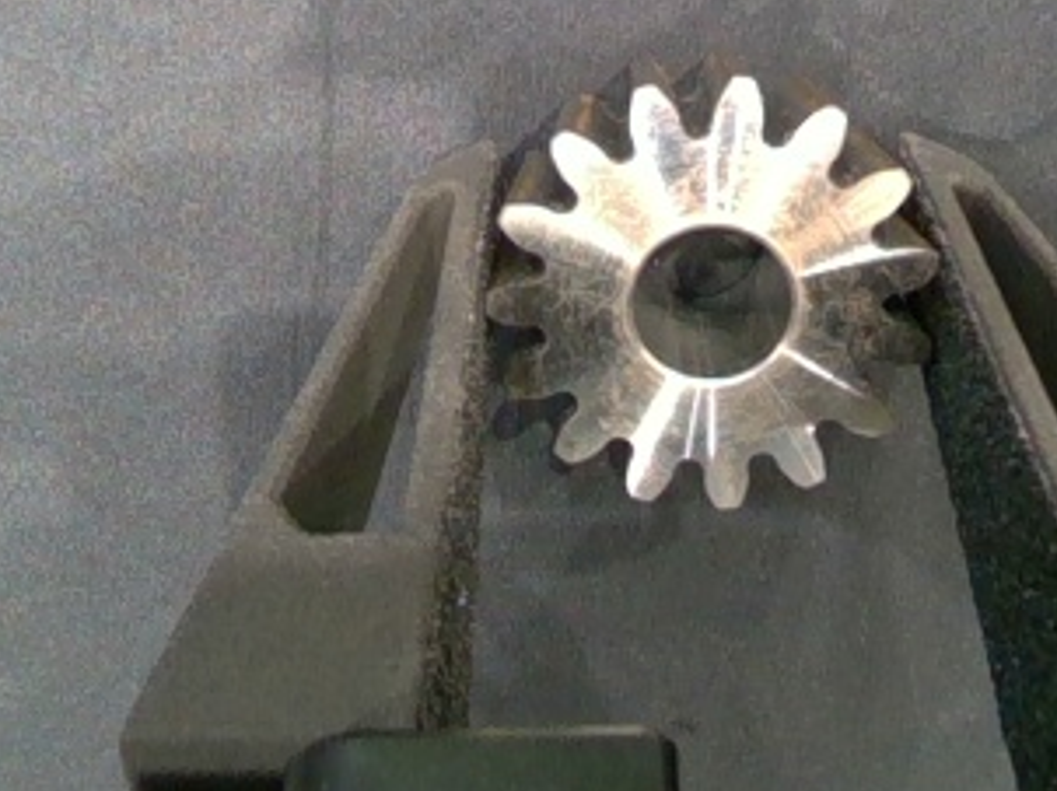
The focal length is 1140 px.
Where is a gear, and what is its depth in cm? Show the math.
Position in the image: (740, 351)
Edges: (502, 222), (889, 356)
Size in pixels = √((889 - 502)² + (356 - 222)²) = 410 px
Physical size ≈ 3.9 cm
Depth = focal length · physical size / size in pixels = 1140 · 3.9 / 410 = 10.8 cm
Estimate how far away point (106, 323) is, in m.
0.133
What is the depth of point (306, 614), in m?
0.069
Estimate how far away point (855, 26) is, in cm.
11.9
